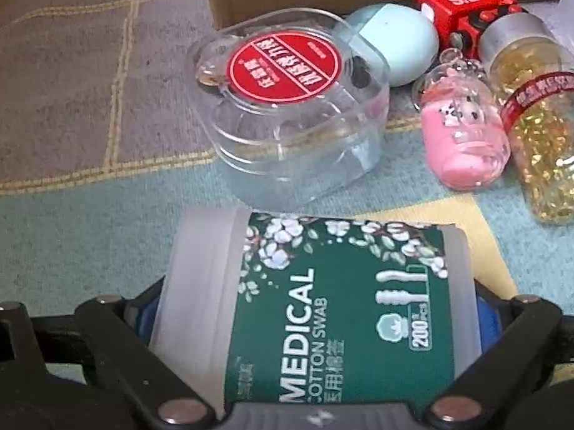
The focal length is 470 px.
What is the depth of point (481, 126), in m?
0.177
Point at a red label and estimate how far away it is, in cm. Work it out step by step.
Position in the image: (278, 67)
Opposite edges: (227, 71), (341, 63)
Span in pixels = √((341 - 227)² + (71 - 63)²) = 114 px
Real span ≈ 4.4 cm
Distance = focal length × real span / span in pixels = 470 × 4.4 / 114 = 18.1 cm
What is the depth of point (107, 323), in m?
0.084
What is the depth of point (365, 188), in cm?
18.8
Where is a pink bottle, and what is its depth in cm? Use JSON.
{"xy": [465, 137], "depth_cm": 17.6}
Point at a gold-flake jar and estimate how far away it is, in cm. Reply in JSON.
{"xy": [569, 154], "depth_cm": 15.3}
